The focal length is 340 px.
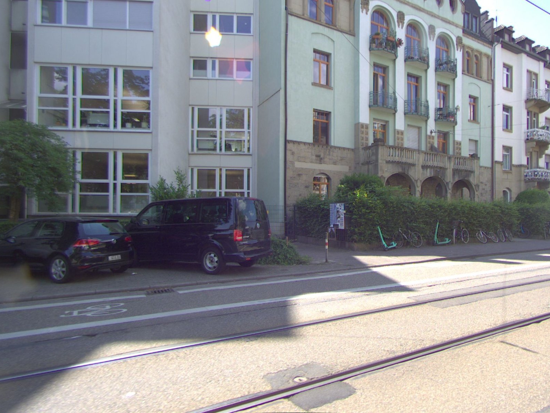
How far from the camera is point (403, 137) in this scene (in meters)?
22.6

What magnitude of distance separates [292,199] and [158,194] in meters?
7.29

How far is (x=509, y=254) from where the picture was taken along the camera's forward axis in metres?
11.9

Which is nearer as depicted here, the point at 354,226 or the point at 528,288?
the point at 528,288

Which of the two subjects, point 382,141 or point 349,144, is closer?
point 382,141

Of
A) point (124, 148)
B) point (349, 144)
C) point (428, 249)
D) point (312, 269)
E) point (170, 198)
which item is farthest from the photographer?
point (349, 144)

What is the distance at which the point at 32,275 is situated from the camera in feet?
28.1

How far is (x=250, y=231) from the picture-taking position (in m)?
8.92

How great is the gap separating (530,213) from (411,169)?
7894mm

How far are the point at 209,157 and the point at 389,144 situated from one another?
1107 cm

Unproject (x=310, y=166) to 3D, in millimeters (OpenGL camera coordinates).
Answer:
(2085, 2221, -19647)

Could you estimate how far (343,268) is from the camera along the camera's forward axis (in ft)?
31.2

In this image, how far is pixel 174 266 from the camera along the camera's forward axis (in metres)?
9.79

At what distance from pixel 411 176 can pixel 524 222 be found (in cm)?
787

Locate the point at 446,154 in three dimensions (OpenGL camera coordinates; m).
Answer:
(11.57, 3.35, -22.11)

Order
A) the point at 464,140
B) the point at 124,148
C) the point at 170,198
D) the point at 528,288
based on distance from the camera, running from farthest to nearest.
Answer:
the point at 464,140, the point at 124,148, the point at 170,198, the point at 528,288

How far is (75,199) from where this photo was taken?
1608 cm

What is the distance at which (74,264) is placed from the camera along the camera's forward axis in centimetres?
770

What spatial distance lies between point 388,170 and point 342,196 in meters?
7.18

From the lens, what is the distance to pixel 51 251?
8.18 m

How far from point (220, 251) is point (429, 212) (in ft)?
36.3

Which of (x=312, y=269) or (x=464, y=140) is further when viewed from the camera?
(x=464, y=140)

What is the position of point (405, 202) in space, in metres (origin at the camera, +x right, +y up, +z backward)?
(5.79, 0.17, -14.59)
